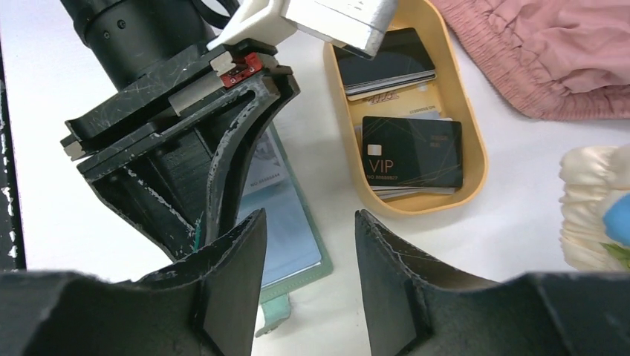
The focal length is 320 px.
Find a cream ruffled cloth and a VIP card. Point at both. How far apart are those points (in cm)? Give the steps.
Cream ruffled cloth: at (594, 208), depth ≈ 14.6 cm
VIP card: at (412, 152), depth ≈ 26.0 cm
Gap across the image ≈ 6.0 cm
Depth gap = 26.0 - 14.6 = 11.4 cm
Straight-line distance = √(gap across the image² + depth gap²) = √(6.0² + 11.4²) = 12.9 cm
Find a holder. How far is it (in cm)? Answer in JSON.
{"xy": [289, 230], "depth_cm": 25.5}
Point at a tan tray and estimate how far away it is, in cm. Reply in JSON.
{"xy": [475, 147], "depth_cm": 25.5}
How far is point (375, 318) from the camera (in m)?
0.10
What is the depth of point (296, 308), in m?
0.25
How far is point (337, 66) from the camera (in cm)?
25.2
